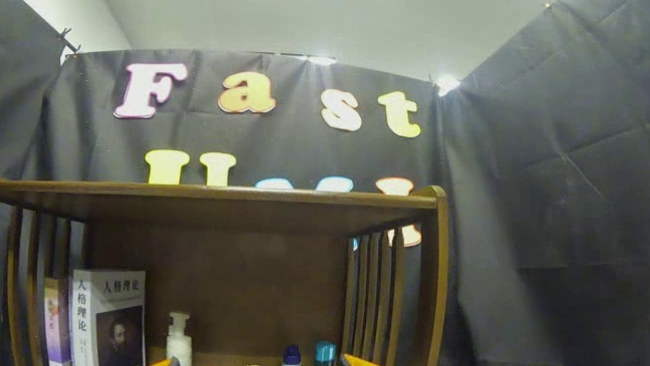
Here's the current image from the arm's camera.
Q1. Let me know whether the point at x=168, y=122 is farther from the camera than 200 cm.
a. Yes
b. No
A1. b

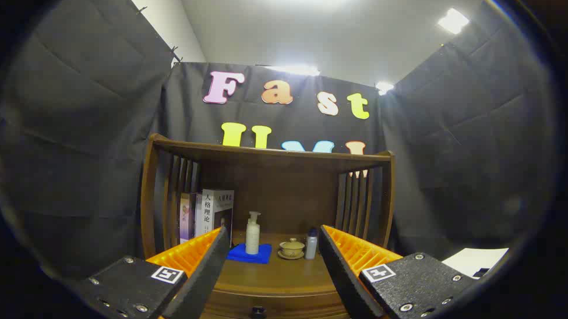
Q2. Let me know whether the point at x=295, y=152 is farther from the camera than 20 cm.
a. No
b. Yes
A2. b

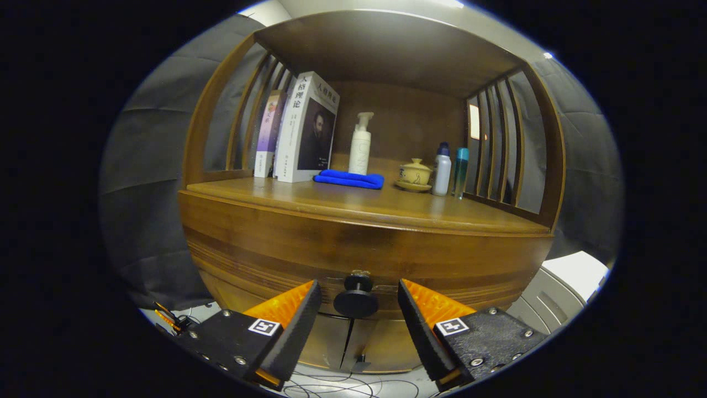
Q3. Let me know whether the white pump bottle seen at x=360, y=145 is farther from the camera than 60 cm.
a. No
b. Yes
A3. a

